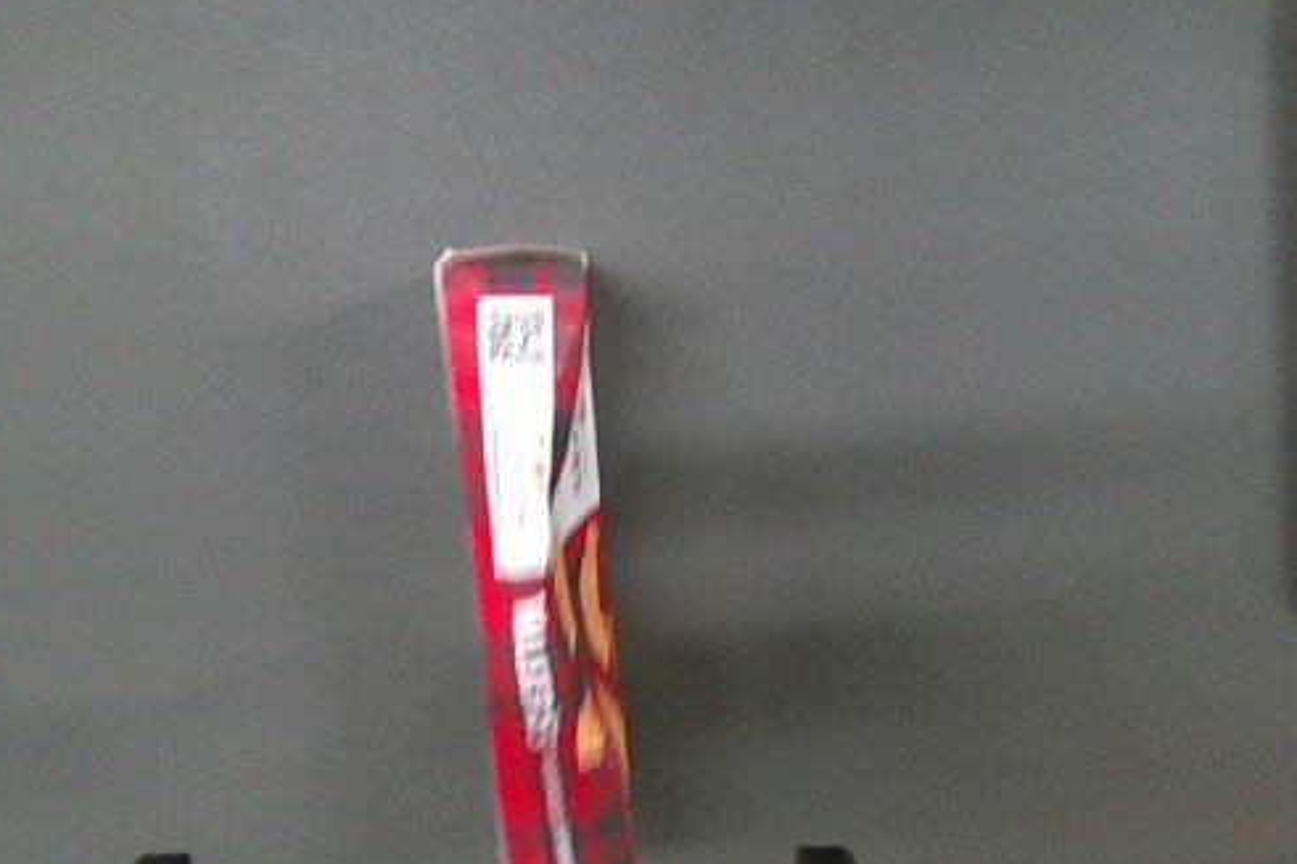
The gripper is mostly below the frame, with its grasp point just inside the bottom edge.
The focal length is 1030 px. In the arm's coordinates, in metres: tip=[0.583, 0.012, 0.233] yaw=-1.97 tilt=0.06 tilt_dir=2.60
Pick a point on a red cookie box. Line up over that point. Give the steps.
Red cookie box: pixel (553, 609)
Spot straight below the gripper: (523, 611)
Error right in the picture ≈ 0.009 m
Error up in the picture ≈ -0.001 m
Picture right, in the arm's axes = (cos(yaw), sin(yaw)) = (cos(-1.97), sin(-1.97)) = (-0.389, -0.921)
Picture up, in the arm's axes = (-sin(yaw), cos(yaw)) = (0.921, -0.389)
Move = error right × picture right + error up × picture up = 0.009 × (-0.389, -0.921) + (-0.001) × (0.921, -0.389) = (-0.004, -0.008) m
Target = tip + move = (0.583, 0.012) + (-0.004, -0.008) = (0.579, 0.004) m
Length of the move = √((-0.004)² + (-0.008)²) = 0.009 m
Lined up to begin with (within 0.02 m)? 0.009 < 0.02, so yes
